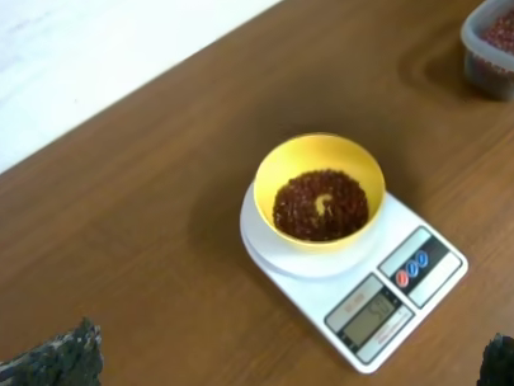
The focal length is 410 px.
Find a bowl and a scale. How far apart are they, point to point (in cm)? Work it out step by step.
Bowl: pixel (315, 151), depth ≈ 41.7 cm
Scale: pixel (366, 290), depth ≈ 39.1 cm
Gap in the image plane ≈ 14.3 cm
Depth gap = 41.7 - 39.1 = 2.6 cm
Straight-line distance = sqrt(gap in the image plane^2 + depth gap^2) = sqrt(14.3^2 + 2.6^2) = 14.5 cm
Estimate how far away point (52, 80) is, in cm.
49.8
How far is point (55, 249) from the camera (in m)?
0.462
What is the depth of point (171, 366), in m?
0.388
